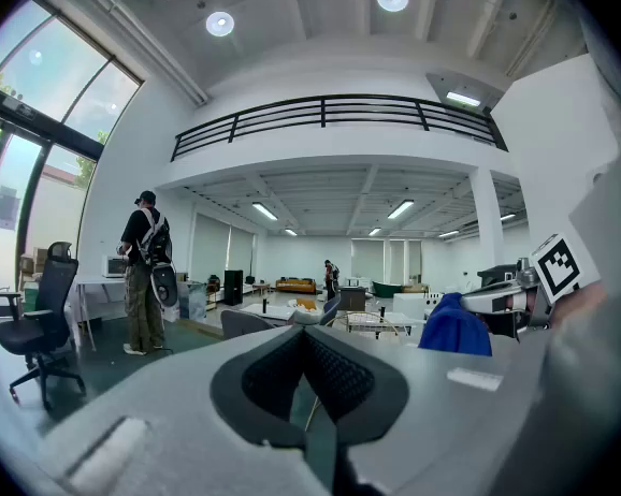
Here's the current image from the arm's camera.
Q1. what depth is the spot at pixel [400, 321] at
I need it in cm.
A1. 153cm

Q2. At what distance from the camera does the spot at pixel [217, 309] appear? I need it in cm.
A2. 370cm

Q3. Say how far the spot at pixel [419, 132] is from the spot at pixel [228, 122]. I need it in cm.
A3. 301cm

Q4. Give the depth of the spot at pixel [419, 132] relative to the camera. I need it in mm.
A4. 1605mm

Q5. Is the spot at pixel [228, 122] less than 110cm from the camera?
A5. no

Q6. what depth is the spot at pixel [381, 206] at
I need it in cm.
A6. 391cm

